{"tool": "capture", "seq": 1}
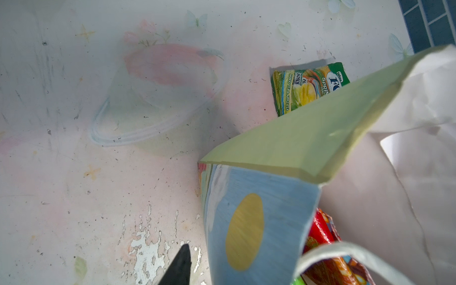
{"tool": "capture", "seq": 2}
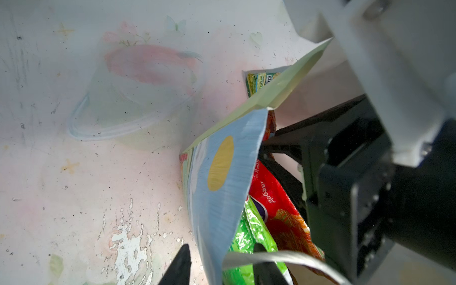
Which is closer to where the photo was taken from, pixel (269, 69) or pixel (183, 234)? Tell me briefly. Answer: Looks like pixel (183, 234).
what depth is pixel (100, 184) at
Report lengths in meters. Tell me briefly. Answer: The depth is 0.265 m.
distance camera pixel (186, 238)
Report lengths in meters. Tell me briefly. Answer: I'd say 0.297 m.
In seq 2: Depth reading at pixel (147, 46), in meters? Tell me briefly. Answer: 0.330 m or so.
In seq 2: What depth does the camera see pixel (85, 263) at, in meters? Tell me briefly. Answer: 0.241 m from the camera.
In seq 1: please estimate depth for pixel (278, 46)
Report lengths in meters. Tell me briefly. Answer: Close to 0.382 m.
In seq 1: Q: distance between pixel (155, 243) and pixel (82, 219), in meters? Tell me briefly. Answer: I get 0.117 m.
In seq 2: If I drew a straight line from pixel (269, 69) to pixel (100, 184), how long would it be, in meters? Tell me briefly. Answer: Roughly 0.424 m.
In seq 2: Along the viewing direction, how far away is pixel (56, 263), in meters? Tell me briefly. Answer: Approximately 0.228 m.
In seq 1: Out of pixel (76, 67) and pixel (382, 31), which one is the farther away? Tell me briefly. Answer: Pixel (382, 31) is further away.
